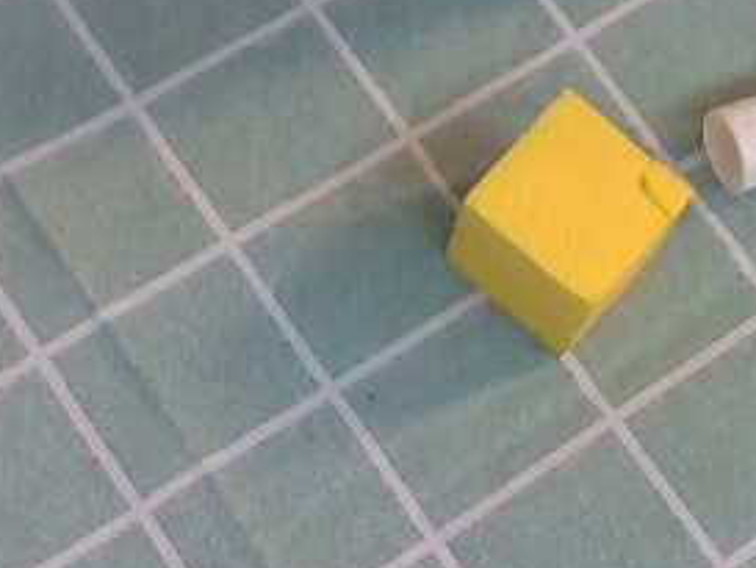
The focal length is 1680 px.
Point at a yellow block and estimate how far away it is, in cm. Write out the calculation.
Pixel: (574, 209)
Edge pixels: (496, 302), (628, 143)
Span in pixels = sqrt((628 - 496)**2 + (302 - 143)**2) = 207 px
Real span ~ 4.6 cm
Depth = focal length * real span / span in pixels = 1680 * 4.6 / 207 = 37.3 cm
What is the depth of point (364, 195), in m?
0.381
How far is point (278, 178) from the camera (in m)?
0.380
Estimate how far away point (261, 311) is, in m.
0.369
